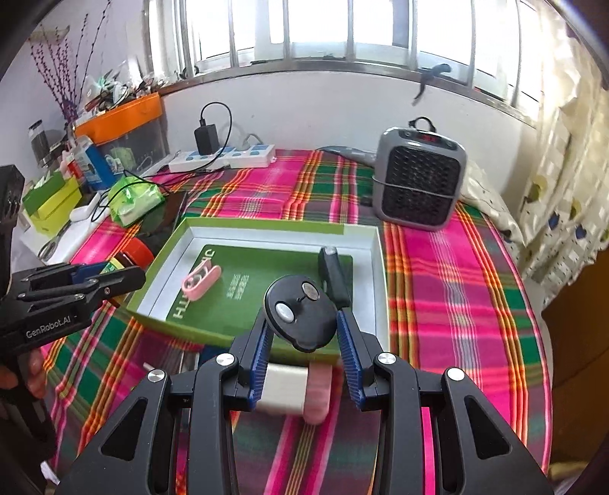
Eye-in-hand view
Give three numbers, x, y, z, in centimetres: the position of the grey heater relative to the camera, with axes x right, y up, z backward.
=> [13.6, 10.2, -23.6]
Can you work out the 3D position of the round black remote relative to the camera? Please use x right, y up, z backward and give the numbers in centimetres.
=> [-0.2, -2.6, -10.7]
